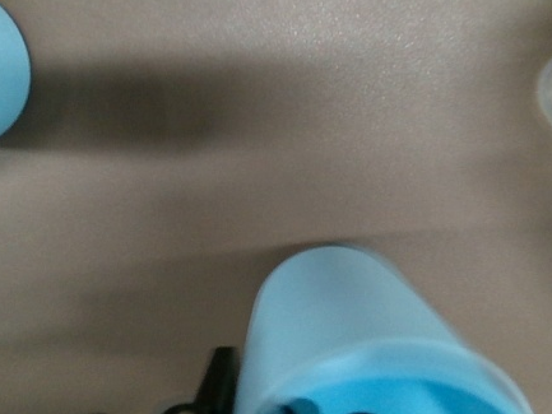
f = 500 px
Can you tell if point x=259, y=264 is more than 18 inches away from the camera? no
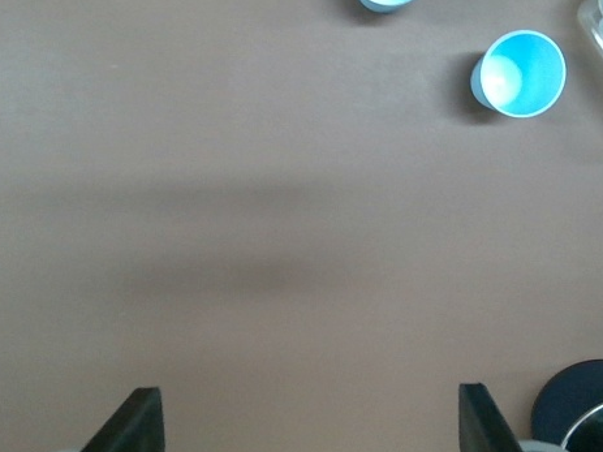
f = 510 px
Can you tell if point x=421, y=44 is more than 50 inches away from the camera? no
